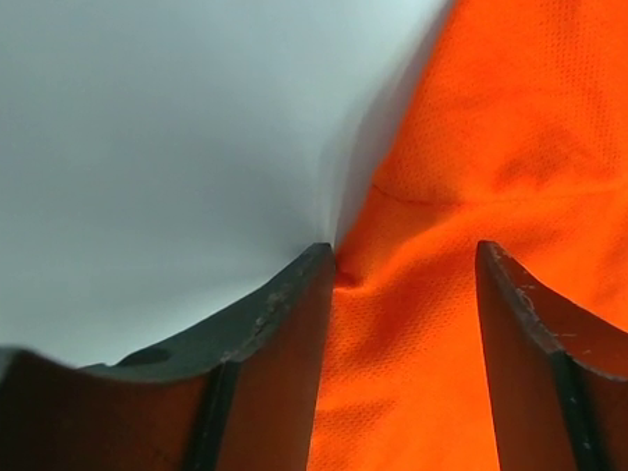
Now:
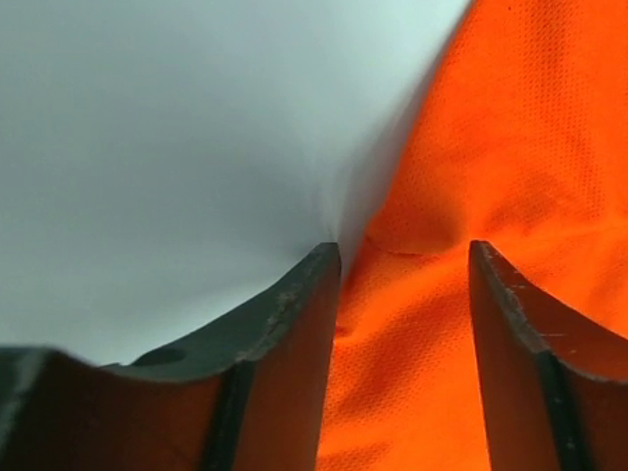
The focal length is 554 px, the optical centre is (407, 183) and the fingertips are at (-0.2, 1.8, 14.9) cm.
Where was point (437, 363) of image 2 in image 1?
[447, 319]
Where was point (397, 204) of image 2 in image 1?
[406, 149]
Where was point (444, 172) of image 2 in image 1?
[456, 118]
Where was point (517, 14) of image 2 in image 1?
out of view
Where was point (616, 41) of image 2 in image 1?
out of view
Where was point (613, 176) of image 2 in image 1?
out of view
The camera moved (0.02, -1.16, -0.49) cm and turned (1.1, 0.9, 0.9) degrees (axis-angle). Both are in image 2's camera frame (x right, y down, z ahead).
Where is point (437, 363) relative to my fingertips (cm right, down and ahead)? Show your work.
In image 1: (447, 319)
Lens distortion: small
Corrected for the turn = (447, 319) rotated by (-1.1, -0.9, -0.9) degrees = (441, 330)
Shift in y = 330 − 363 = -33 px
Pixels from centre = 330 − 183 = 147 px
Depth = (focal length × move down − pixels from centre × move ahead) ÷ shift = (554 × (-1.16) − 147 × (-0.49)) ÷ (-33) = (-642.64 − (-72.03)) ÷ (-33) = -570.61 ÷ (-33) = 17.3 cm
Right of the camera = (x − centre x) × depth ÷ focal length = (437 − 407) × 17.3 ÷ 554 = 0.9 cm
Down from the camera = (y − centre y) × depth ÷ focal length = (363 − 183) × 17.3 ÷ 554 = 5.6 cm
From the fingertips = (right, down, depth) − fingertips = (0.9, 5.6, 17.3) − (-0.2, 1.8, 14.9) = (1.1, 3.8, 2.4) cm
Between the fingers? no
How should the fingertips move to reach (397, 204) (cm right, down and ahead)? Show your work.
In image 1: (406, 149)
Lens distortion: small
Corrected for the turn = (406, 149) rotated by (-1.1, -0.9, -0.9) degrees = (397, 160)
Shift in y = 160 − 204 = -44 px
Pixels from centre = 160 − 183 = -23 px
Depth = (focal length × move down − pixels from centre × move ahead) ÷ shift = (554 × (-1.16) − (-23) × (-0.49)) ÷ (-44) = (-642.64 − 11.27) ÷ (-44) = -653.91 ÷ (-44) = 14.9 cm
Right of the camera = (x − centre x) × depth ÷ focal length = (397 − 407) × 14.9 ÷ 554 = -0.3 cm
Down from the camera = (y − centre y) × depth ÷ focal length = (204 − 183) × 14.9 ÷ 554 = 0.6 cm
From the fingertips = (right, down, depth) − fingertips = (-0.3, 0.6, 14.9) − (-0.2, 1.8, 14.9) = (-0.1, -1.2, 0.0) cm
Between the fingers? maybe
